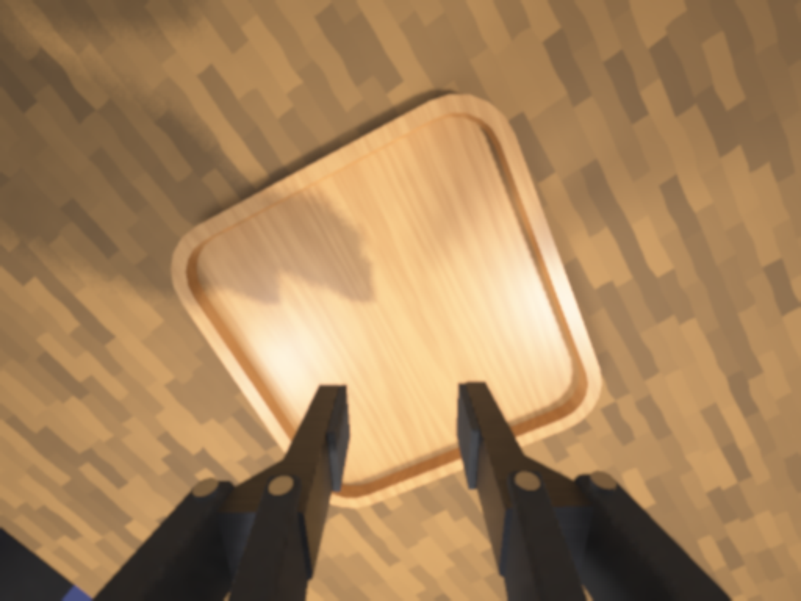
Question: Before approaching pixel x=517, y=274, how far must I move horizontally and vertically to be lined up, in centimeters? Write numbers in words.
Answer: Right: six centimetres, then up: two centimetres.

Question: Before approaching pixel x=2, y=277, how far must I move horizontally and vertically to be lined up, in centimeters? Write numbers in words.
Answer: Left: twenty centimetres, then up: two centimetres.

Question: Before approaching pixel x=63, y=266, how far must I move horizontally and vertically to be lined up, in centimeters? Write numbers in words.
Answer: Left: seventeen centimetres, then up: three centimetres.

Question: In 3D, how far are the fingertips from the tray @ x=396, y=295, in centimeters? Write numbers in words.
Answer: Eight centimetres.

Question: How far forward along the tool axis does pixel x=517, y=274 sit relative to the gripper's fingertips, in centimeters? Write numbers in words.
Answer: Eight centimetres.

